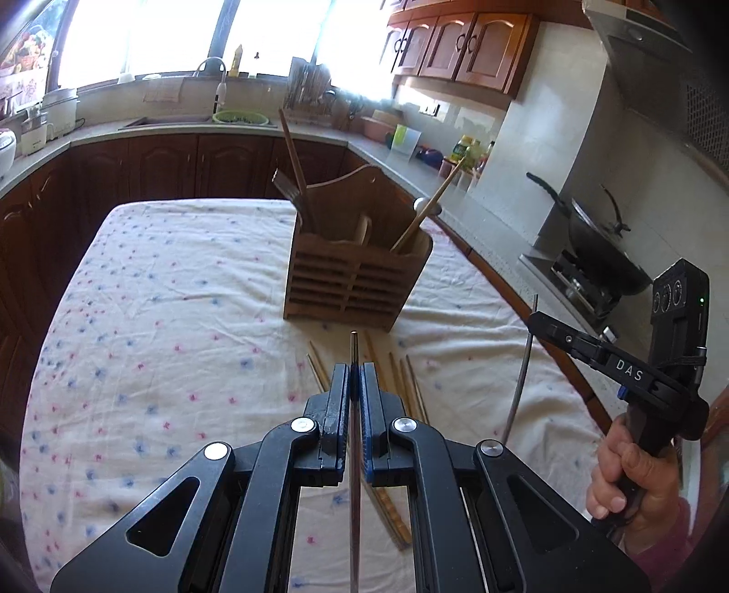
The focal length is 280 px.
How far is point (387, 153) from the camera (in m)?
1.208
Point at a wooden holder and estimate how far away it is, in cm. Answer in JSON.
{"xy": [345, 281], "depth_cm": 30.4}
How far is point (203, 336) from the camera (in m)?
0.274
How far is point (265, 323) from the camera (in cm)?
31.6
